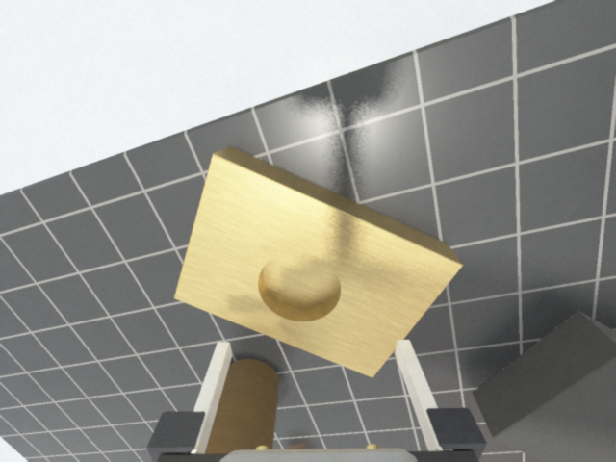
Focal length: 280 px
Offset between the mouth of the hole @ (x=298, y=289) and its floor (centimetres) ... 1.3
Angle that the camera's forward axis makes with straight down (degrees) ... 25
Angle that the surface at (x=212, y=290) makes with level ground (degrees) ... 0
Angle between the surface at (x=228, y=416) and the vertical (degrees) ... 6
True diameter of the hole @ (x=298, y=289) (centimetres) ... 4.9
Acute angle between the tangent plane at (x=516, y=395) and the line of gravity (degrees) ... 0
